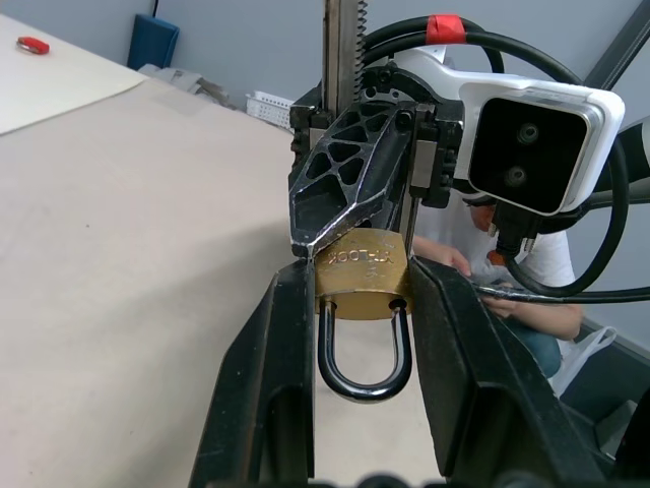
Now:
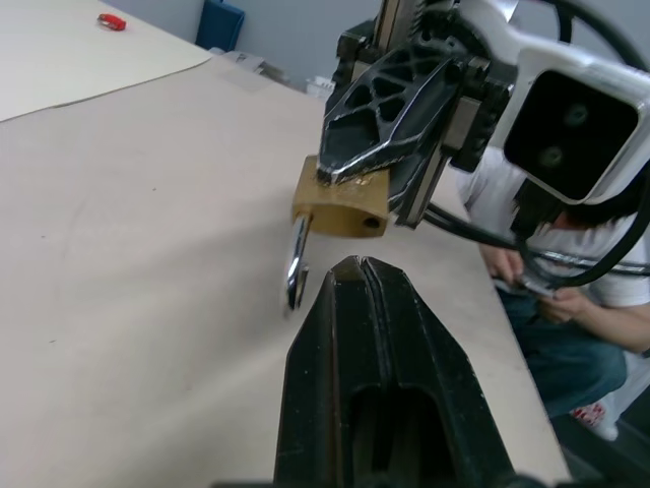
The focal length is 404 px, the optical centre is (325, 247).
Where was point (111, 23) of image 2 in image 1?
[32, 47]
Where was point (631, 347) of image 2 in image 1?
[563, 335]
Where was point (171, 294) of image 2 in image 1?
[108, 337]
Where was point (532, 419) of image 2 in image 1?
hidden
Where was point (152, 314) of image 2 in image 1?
[89, 361]
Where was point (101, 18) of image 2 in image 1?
[20, 42]
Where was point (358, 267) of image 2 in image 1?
on the gripper
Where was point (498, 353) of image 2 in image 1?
hidden
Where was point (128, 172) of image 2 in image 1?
[57, 211]
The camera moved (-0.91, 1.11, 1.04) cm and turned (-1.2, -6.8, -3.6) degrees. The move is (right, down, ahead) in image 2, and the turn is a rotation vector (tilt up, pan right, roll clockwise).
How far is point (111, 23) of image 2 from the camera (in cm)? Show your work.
Same point in image 1: (32, 47)
Lens distortion: too large to triangulate
Estimated depth: about 51.0 cm
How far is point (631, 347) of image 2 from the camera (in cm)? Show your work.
Same point in image 1: (563, 335)
Lens distortion: small
Corrected for the turn = (563, 335) rotated by (1.2, 6.8, 3.6) degrees = (625, 350)
Parallax in x = 625 - 631 = -6 px, too small to triangulate
Estimated depth: about 89.8 cm
